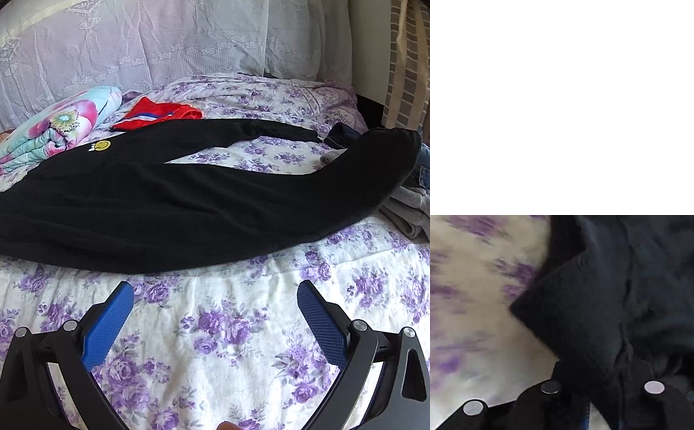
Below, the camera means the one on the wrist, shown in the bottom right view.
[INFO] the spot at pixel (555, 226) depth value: 20.8 cm.
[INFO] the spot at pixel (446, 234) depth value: 15.9 cm.
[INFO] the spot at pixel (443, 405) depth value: 12.1 cm.
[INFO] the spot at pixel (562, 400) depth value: 8.5 cm.
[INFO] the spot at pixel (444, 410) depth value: 12.1 cm.
